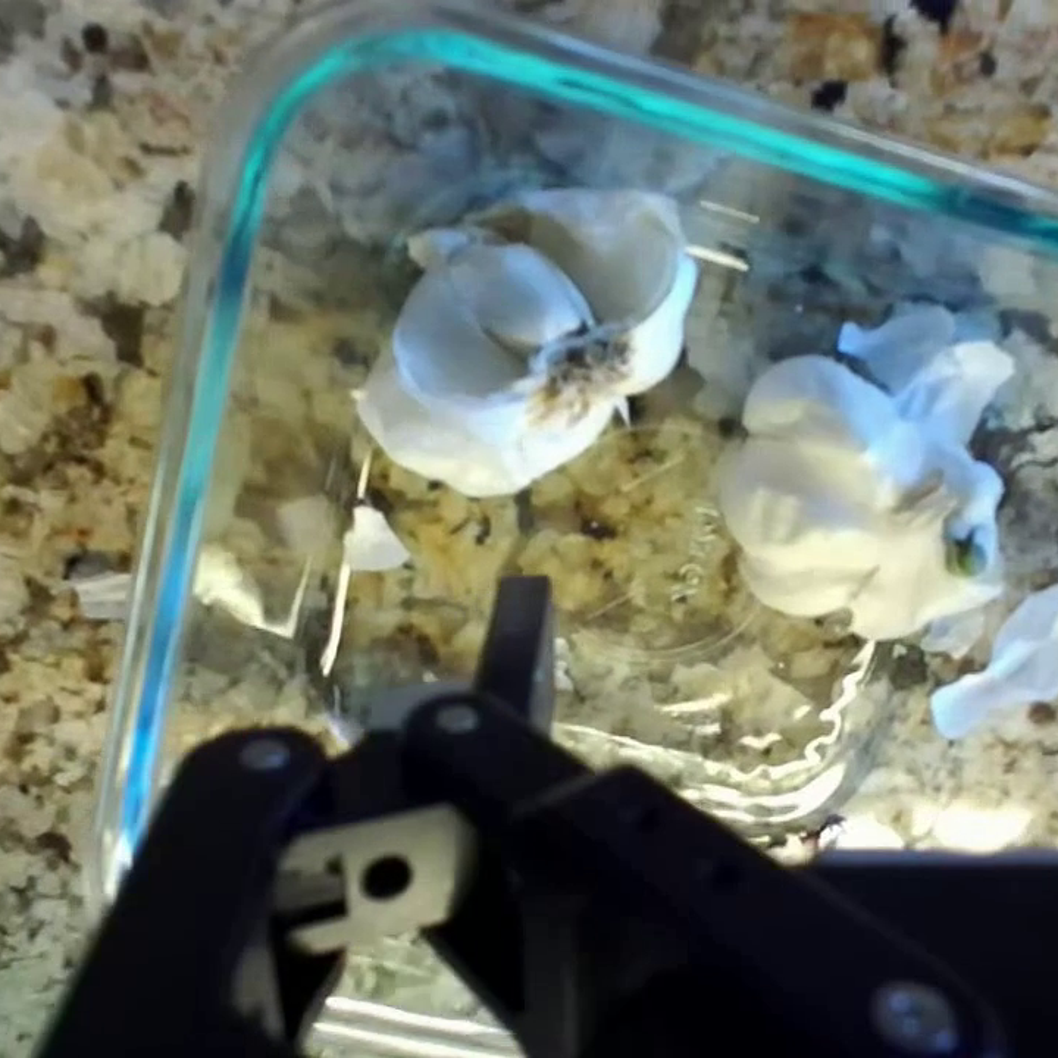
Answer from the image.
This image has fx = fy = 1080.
Input: Is the breadth of the broken garlic bulb at pixel (860, 497) smaller than 0.03 metres?
A. Yes
B. No
Output: B.
Input: what depth is the broken garlic bulb at pixel (860, 497) at
A. 0.178 metres
B. 0.123 metres
Output: A.
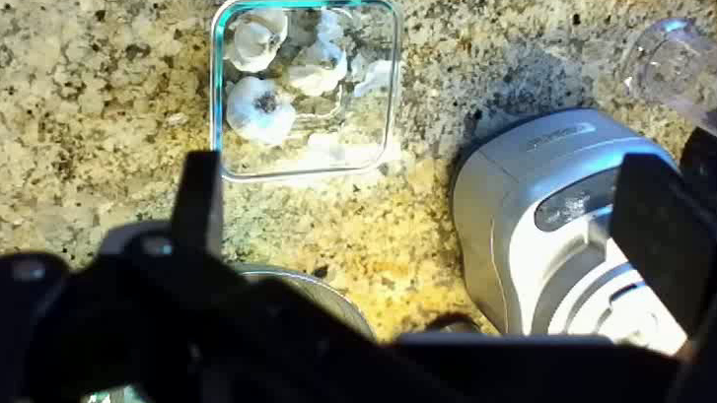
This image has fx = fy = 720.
Input: Is the breadth of the garlic at pixel (257, 106) smaller than 0.04 metres?
A. No
B. Yes
Output: A.
Input: what depth is the garlic at pixel (257, 106) at
A. 0.631 metres
B. 0.449 metres
C. 0.888 metres
D. 1.249 metres
Output: A.
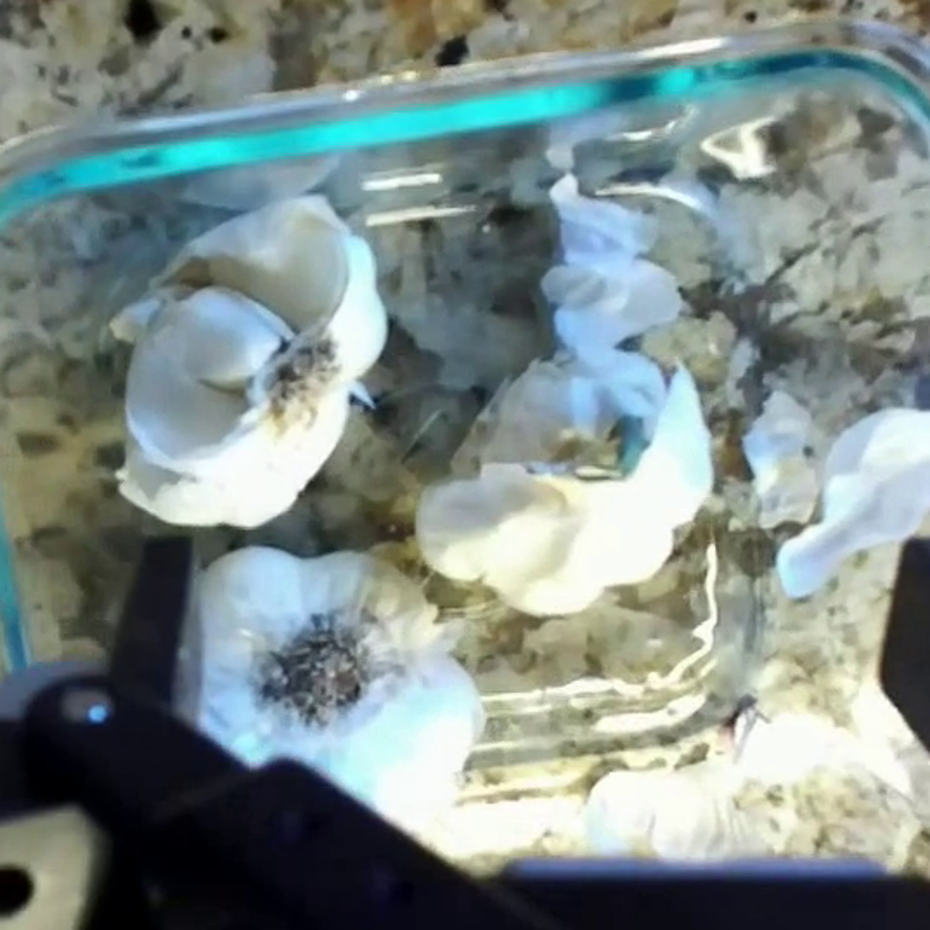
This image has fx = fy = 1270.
Input: what depth is the bowl at
A. 0.064 metres
B. 0.156 metres
C. 0.100 metres
D. 0.243 metres
Output: D.
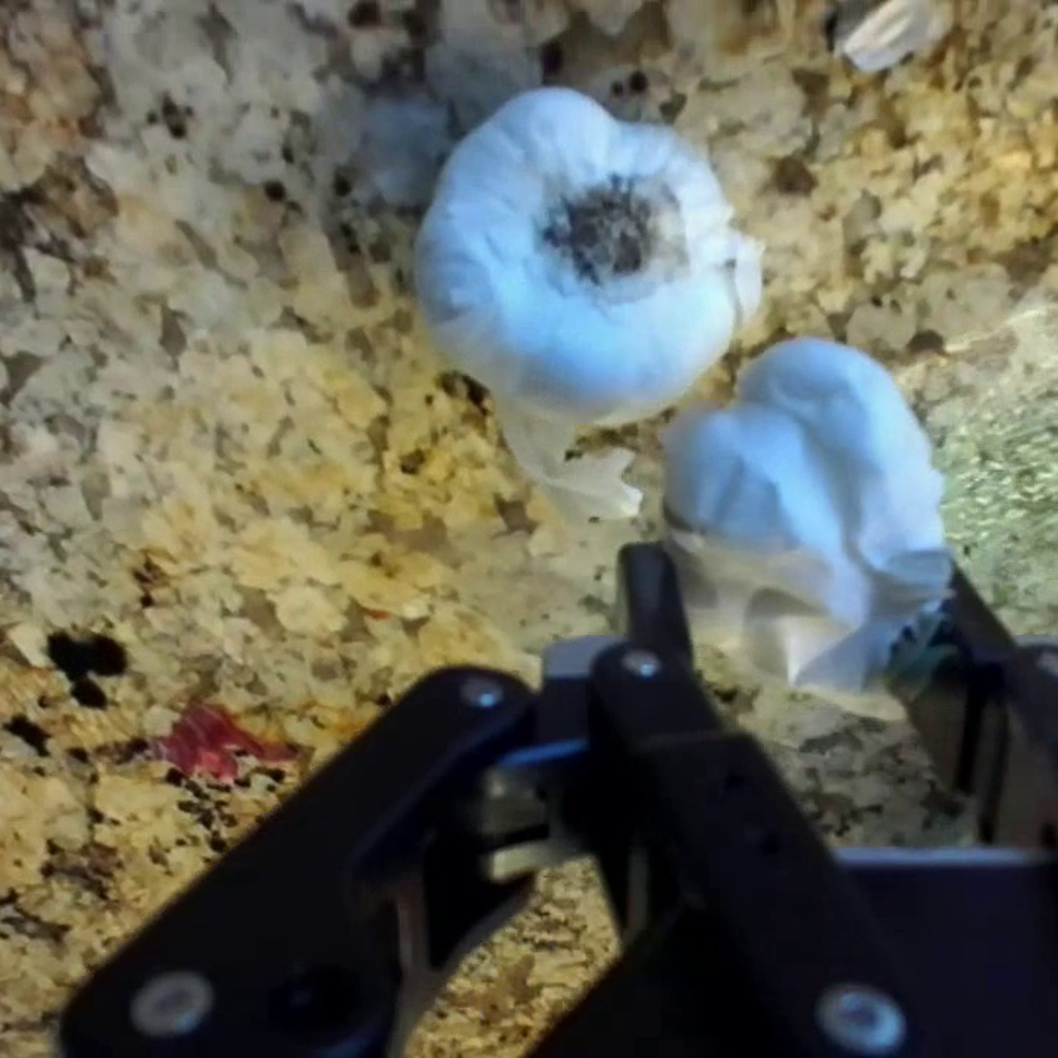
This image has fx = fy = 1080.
Input: what depth is the garlic at pixel (584, 254) at
A. 0.303 metres
B. 0.186 metres
C. 0.491 metres
D. 0.797 metres
Output: B.
